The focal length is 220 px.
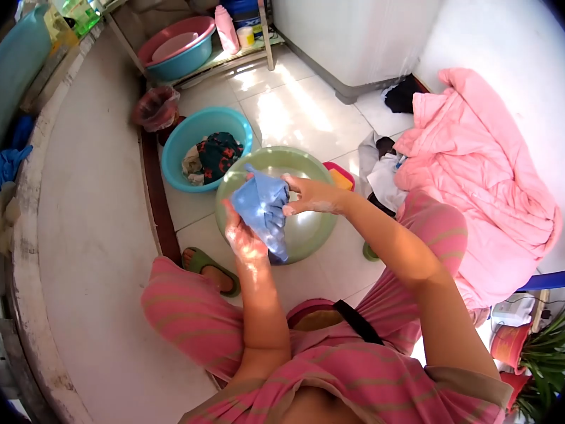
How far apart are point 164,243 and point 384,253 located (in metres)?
0.702

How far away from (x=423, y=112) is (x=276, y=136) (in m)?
0.616

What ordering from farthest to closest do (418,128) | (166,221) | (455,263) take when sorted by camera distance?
(166,221), (418,128), (455,263)

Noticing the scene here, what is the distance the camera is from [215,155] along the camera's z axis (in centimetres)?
76.6

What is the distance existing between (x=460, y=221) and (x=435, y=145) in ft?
1.243

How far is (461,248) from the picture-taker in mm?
303

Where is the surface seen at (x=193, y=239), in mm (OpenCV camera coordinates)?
(-359, 112, 821)

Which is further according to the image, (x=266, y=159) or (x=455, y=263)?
(x=266, y=159)

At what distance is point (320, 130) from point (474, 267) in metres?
0.805

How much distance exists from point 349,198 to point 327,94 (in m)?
0.817

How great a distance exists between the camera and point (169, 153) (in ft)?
2.490

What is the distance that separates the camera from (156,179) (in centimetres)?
83.8

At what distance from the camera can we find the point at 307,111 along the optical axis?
0.914 meters

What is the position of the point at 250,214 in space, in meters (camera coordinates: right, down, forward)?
(-0.051, 0.004, 0.346)

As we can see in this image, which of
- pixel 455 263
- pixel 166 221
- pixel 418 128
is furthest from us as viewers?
pixel 166 221

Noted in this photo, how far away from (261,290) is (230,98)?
99.8cm

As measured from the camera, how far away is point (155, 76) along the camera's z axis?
73.8cm

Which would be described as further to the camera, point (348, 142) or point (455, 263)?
point (348, 142)

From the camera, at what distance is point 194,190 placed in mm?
785

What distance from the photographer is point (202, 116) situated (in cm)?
78.8

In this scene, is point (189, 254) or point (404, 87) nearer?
point (189, 254)

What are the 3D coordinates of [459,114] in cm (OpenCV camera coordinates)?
(60.3, -32.8, 49.9)

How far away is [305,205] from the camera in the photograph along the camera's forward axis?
1.175 feet
